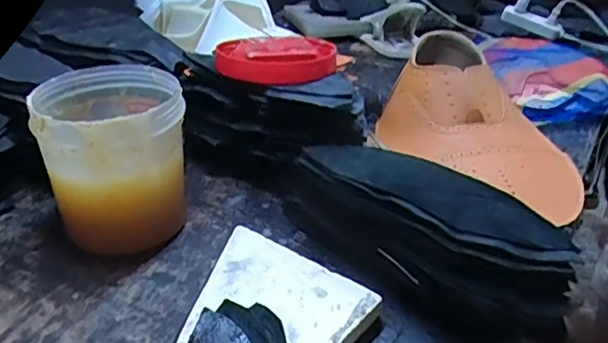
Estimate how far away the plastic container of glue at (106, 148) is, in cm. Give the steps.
Edges: (107, 64), (106, 255)
True span ≈ 16.7 cm
Span in pixels = √((107 − 106)² + (255 − 64)²) = 191 px
Focal length ≈ 570 px
Depth = focal length × true span ÷ span in pixels = 570 × 16.7 ÷ 191 = 49.8 cm
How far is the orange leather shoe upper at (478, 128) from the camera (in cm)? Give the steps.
Edges: (383, 109), (584, 200)
True span ≈ 24.3 cm
Span in pixels = √((584 − 383)² + (200 − 109)²) = 221 px
Depth = focal length × true span ÷ span in pixels = 570 × 24.3 ÷ 221 = 62.7 cm
